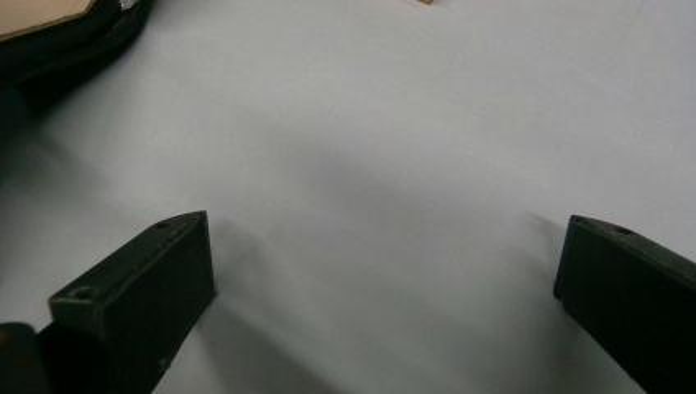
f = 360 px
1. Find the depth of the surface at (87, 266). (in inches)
3.6 inches
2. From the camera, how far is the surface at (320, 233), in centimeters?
10.5 centimeters
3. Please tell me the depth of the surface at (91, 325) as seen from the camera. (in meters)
0.051 meters
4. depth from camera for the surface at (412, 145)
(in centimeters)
11.9 centimeters
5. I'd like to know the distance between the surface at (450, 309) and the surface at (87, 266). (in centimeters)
9.6 centimeters
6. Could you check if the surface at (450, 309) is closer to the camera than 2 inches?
no
